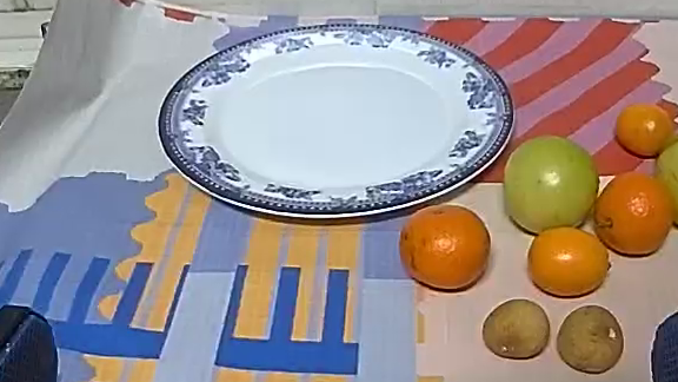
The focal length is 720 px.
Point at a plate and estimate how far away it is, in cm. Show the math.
Pixel: (487, 119)
Opposite edges: (158, 122), (513, 122)
Span in pixels = 513 - 158 = 355 px
Actual span ≈ 21.8 cm
Distance from the camera = focal length × actual span / span in pixels = 720 × 21.8 / 355 = 44.2 cm
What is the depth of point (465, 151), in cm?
40.9
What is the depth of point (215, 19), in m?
0.57
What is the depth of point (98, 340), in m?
0.31
